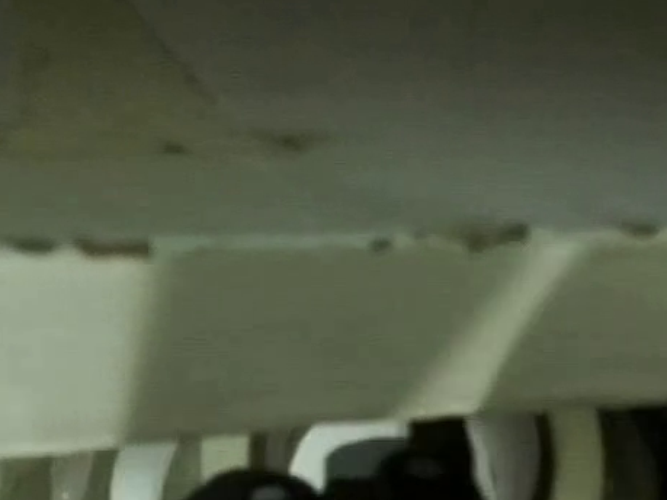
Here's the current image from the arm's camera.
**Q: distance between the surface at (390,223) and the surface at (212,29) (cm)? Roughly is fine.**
14cm.

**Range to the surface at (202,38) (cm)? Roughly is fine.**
22cm.

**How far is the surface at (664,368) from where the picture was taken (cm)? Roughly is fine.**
12cm.

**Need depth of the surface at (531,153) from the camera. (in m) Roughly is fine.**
0.14m.

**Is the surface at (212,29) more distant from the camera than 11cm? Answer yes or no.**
Yes.

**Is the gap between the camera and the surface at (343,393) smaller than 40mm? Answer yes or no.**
No.

